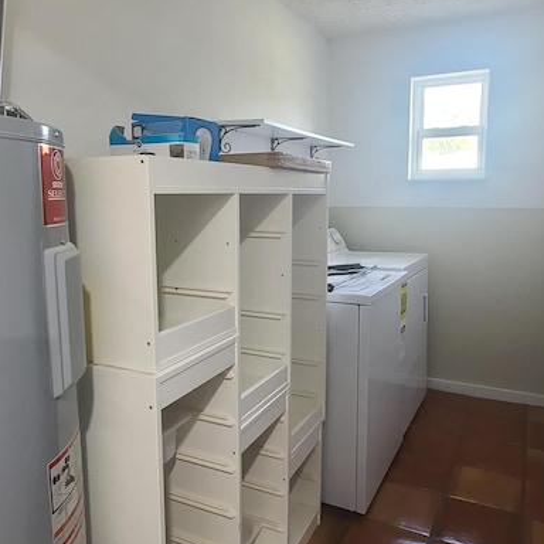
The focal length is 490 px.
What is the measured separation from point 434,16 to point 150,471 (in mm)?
3067

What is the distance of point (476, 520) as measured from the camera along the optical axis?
6.91 feet

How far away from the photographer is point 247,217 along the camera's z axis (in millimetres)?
1665

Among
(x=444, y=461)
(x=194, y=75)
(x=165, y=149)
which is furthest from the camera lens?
(x=444, y=461)

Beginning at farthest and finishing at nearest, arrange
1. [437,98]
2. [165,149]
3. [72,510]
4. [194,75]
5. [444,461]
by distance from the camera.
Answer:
[437,98]
[444,461]
[194,75]
[165,149]
[72,510]

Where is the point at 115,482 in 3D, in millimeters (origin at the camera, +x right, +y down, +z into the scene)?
(-363, 487, 1131)

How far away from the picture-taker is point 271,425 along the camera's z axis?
1.65 metres

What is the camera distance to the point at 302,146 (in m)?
3.12

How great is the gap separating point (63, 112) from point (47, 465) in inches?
40.5

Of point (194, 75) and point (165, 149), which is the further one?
point (194, 75)

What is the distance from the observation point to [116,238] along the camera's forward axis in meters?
1.04

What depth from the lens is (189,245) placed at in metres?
1.39

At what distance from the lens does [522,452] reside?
262cm

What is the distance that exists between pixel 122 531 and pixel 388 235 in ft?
8.91

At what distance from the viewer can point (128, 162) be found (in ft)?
3.28

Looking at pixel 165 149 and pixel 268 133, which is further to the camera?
pixel 268 133

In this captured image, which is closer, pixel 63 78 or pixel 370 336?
pixel 63 78

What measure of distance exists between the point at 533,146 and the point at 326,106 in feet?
4.49

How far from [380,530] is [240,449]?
1.05 metres

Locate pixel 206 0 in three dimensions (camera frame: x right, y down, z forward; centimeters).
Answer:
(-28, -116, 206)

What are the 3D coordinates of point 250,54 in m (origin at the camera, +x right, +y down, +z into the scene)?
(-0.11, -1.10, 2.42)

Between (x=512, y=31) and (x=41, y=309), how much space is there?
3.18 m

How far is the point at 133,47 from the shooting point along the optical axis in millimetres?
1685
